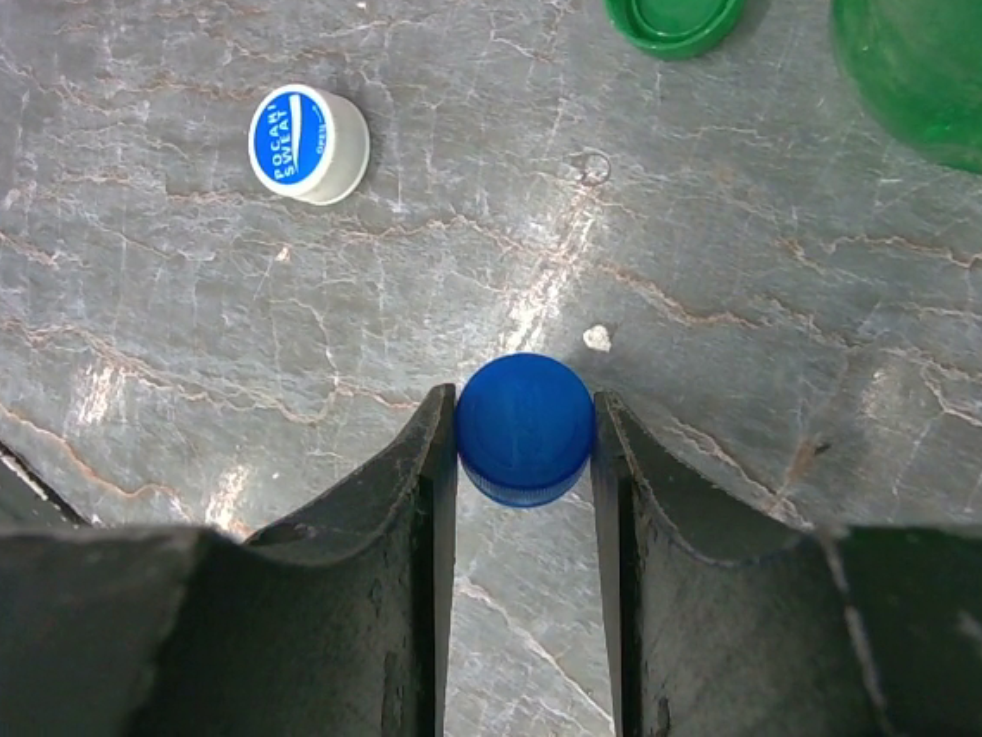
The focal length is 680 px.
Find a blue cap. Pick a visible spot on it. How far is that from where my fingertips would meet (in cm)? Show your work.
Where the fingertips would meet: at (527, 405), depth ≈ 14.9 cm
Blue cap: at (527, 428), depth ≈ 13.5 cm
Ahead = object depth − fingertip depth = 13.5 − 14.9 = -1.4 cm
Right of the fingertips ≈ 0.0 cm
Down from the fingertips ≈ 0.3 cm
Total distance = √(ahead² + right² + down²) = √((-1.4)² + 0.0² + 0.3²) = 1.4 cm
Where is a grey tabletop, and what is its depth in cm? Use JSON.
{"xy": [180, 377], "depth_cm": 21.6}
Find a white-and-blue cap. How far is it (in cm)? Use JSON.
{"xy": [308, 144], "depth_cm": 17.5}
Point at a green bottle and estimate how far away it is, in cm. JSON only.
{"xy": [972, 30], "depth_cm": 7.4}
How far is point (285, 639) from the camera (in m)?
0.049
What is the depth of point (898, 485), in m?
0.142
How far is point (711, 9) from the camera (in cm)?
14.8
